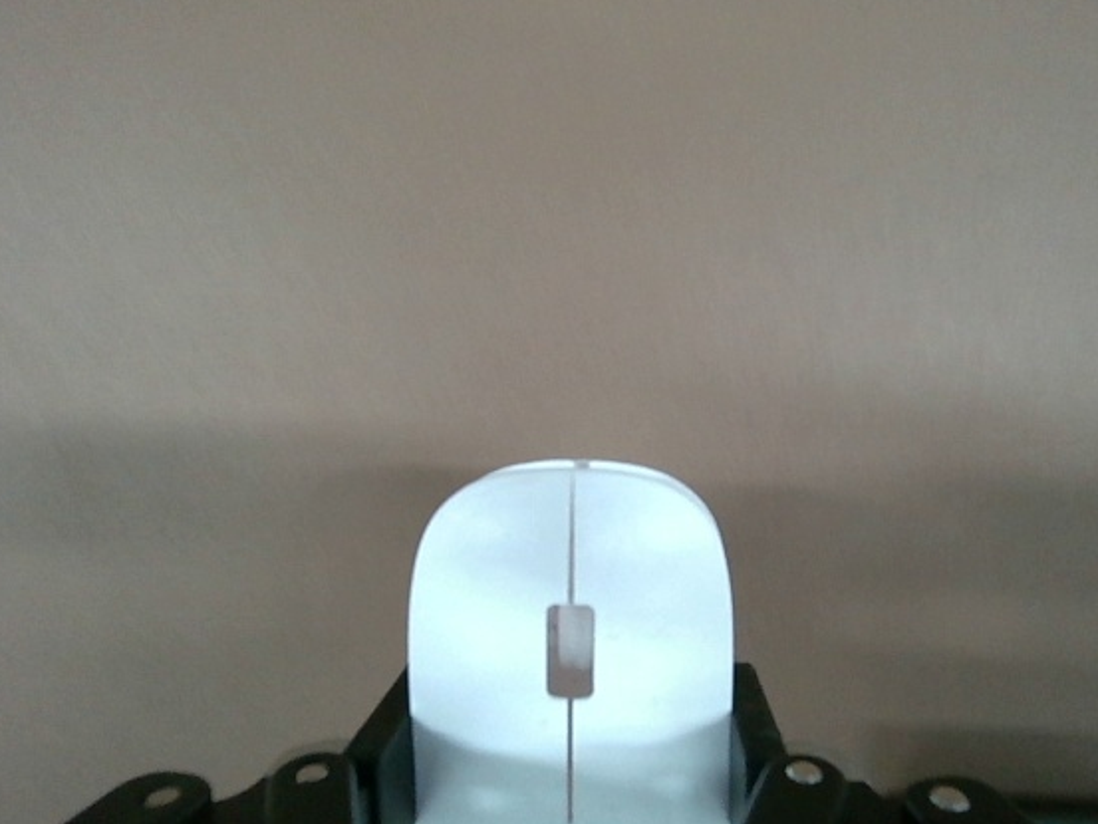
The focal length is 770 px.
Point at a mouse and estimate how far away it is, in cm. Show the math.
Pixel: (570, 588)
Edges: (410, 683), (731, 683)
Size in the image = 731 - 410 = 321 px
Actual size ~ 5.4 cm
Depth = focal length * actual size / size in the image = 770 * 5.4 / 321 = 13.0 cm
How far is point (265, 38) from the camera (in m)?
0.20
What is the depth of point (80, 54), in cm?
19.7
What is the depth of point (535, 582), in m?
0.13
